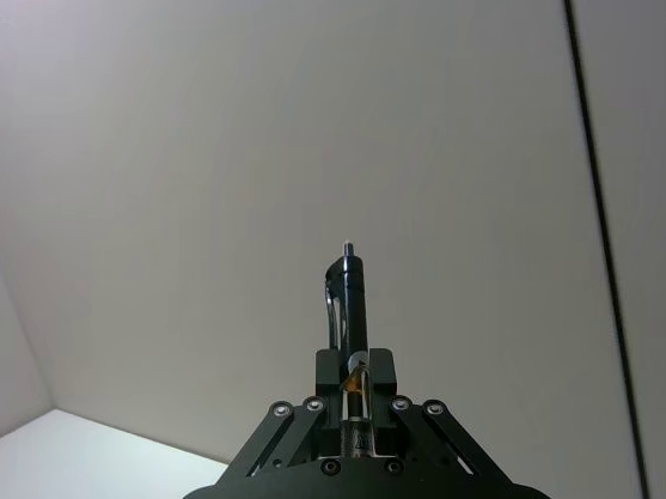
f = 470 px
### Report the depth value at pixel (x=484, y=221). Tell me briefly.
It's 11.8 inches away.

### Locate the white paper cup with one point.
This photo doesn't show any white paper cup.

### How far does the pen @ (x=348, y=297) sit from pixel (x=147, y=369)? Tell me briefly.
Estimated: 20.8 inches.

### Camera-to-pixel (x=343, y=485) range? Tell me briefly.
Looks like 4.3 inches.

